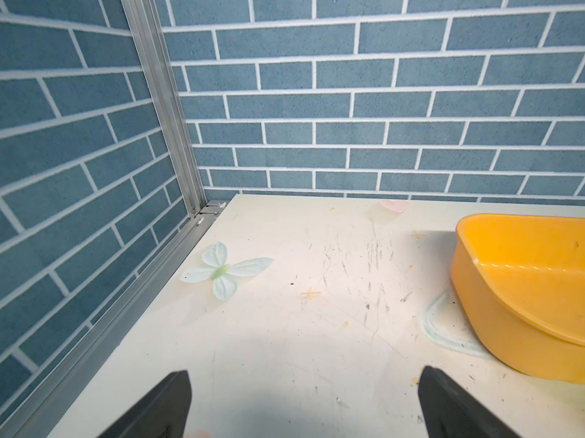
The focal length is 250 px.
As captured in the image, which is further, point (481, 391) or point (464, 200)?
point (464, 200)

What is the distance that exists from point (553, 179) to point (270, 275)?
1.696ft

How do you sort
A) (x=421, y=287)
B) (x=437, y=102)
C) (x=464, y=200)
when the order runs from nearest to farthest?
(x=421, y=287), (x=437, y=102), (x=464, y=200)

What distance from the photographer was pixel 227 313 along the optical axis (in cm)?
26.6

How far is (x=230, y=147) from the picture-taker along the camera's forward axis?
0.492 m

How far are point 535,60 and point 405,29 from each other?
18.8 cm

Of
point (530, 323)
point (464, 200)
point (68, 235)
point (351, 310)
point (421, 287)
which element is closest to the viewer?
point (530, 323)

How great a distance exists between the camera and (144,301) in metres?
0.288

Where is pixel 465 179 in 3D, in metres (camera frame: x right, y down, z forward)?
(0.319, -0.066, 0.441)

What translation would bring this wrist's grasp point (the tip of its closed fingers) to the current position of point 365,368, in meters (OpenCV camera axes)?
(0.060, 0.069, 0.116)

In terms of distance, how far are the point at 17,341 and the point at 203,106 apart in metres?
0.389

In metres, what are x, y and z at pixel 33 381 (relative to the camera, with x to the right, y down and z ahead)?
(-0.270, 0.159, 0.259)

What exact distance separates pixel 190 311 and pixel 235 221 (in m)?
0.175

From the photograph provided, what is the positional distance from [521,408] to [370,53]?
16.88 inches

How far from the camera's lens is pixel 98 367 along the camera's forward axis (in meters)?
0.230

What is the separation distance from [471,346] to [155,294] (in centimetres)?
34.2

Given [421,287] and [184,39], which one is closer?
[421,287]

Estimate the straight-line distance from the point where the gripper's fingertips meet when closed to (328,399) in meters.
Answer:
0.130

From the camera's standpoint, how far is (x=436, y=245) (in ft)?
1.122

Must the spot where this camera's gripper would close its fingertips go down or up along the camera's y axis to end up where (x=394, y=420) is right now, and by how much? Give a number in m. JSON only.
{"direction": "down", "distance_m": 0.087}

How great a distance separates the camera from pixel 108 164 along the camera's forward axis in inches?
14.04

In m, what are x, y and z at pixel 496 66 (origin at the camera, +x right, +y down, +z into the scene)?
(0.302, -0.211, 0.363)

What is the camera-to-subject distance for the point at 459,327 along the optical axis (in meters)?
0.233

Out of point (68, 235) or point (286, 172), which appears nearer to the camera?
point (68, 235)

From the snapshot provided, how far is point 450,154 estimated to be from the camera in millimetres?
428

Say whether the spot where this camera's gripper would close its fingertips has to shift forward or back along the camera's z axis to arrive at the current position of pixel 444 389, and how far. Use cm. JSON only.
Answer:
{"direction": "back", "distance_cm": 2.0}

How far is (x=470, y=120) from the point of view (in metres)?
0.399
